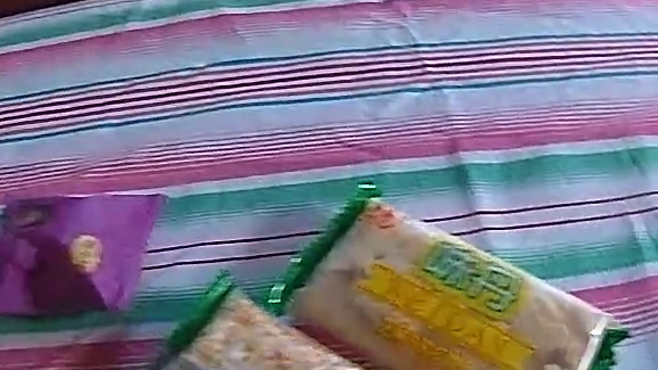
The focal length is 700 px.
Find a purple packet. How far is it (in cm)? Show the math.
Position in the image: (65, 256)
Endpoints: (68, 196), (68, 314)
Size in the image = 314 - 196 = 118 px
Real size ~ 4.2 cm
Depth = focal length * real size / size in the image = 700 * 4.2 / 118 = 24.9 cm
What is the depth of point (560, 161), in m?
0.273
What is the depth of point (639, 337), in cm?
22.1
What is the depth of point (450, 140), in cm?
28.6
